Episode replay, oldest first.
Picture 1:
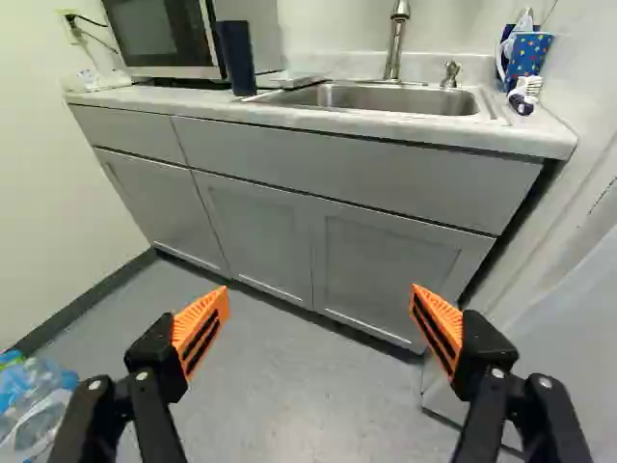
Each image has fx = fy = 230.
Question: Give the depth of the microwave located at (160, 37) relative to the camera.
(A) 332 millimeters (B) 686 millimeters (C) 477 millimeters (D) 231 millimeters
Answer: B

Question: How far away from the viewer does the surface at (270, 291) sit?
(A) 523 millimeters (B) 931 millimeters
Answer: B

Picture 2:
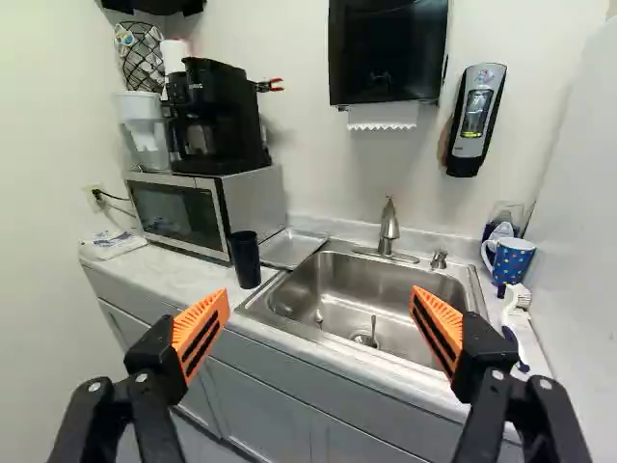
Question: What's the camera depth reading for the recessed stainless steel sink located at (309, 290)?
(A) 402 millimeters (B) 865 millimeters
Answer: B

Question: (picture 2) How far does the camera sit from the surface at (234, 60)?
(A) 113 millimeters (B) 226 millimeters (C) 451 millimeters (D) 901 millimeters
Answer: D

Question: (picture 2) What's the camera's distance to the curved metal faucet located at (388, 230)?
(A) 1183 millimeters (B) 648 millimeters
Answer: B

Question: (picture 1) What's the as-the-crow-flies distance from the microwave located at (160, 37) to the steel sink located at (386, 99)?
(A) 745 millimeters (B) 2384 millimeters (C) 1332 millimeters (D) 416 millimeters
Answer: A

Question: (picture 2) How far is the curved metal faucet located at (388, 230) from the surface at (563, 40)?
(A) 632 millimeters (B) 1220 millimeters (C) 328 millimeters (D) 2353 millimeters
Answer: A

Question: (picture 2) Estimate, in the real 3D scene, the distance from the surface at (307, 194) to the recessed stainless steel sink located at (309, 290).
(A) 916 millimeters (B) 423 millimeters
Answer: B

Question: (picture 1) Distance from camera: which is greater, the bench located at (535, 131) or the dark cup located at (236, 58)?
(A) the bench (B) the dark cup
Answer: B

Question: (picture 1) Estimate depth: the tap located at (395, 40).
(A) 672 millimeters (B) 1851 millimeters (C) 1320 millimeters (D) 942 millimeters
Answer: A

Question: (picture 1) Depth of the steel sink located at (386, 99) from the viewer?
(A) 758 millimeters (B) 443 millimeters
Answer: A

